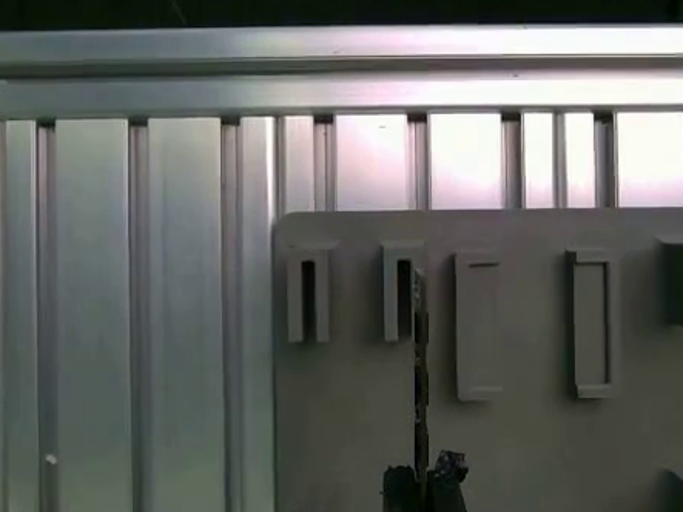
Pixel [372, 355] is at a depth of 254 mm.
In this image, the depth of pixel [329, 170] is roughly 261 mm.
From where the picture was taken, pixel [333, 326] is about 254 mm away.
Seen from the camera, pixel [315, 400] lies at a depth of 257 mm.
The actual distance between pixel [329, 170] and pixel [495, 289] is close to 86 mm.
